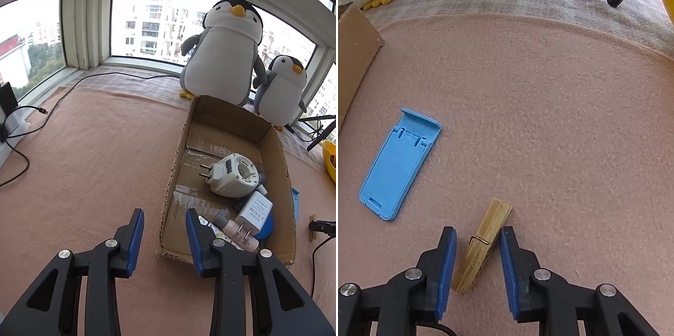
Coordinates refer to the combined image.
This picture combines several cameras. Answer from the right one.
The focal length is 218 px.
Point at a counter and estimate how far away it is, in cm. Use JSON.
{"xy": [547, 108], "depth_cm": 13.6}
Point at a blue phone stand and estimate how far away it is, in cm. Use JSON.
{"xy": [399, 164], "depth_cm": 14.5}
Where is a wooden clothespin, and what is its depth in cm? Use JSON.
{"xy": [482, 243], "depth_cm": 11.6}
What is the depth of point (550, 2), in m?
0.157
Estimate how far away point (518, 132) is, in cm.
13.7
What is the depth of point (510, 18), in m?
0.158
